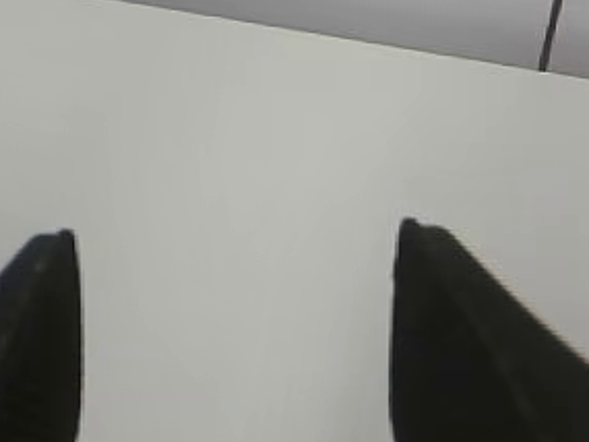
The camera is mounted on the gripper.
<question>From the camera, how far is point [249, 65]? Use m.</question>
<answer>0.533 m</answer>
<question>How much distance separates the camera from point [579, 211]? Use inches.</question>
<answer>18.5 in</answer>
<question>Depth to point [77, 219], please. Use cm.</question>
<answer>47.3 cm</answer>
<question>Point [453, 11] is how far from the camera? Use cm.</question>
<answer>53.2 cm</answer>
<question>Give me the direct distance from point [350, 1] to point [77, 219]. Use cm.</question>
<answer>19.3 cm</answer>
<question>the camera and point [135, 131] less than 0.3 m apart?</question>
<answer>no</answer>
